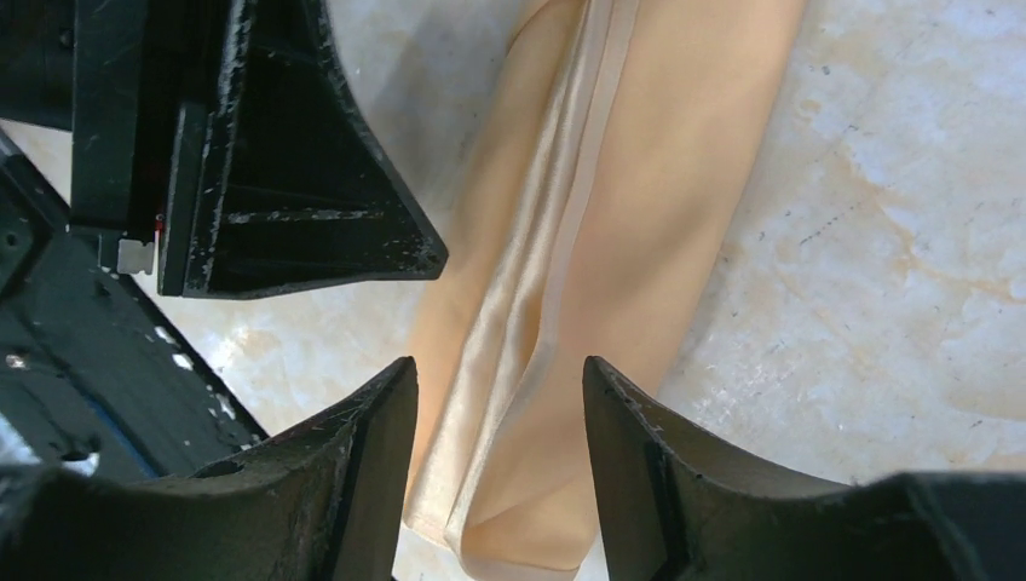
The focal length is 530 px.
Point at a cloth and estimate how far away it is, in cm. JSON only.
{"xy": [617, 145], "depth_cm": 18.5}
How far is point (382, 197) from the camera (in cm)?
15.6
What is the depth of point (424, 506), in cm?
20.0
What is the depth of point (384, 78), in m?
0.22
